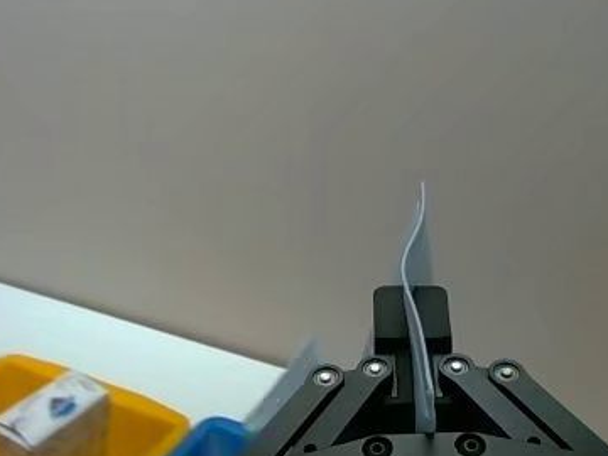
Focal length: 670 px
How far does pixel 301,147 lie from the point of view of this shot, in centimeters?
The depth is 52.1 centimeters.
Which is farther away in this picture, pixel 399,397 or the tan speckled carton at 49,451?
Looks like the tan speckled carton at 49,451.
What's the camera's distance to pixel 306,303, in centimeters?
The depth is 58.5 centimeters.
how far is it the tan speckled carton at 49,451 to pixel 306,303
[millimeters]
Around 240 millimeters.
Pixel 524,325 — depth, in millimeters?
Depth: 495 millimeters.
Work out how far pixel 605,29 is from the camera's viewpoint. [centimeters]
About 39.2 centimeters.
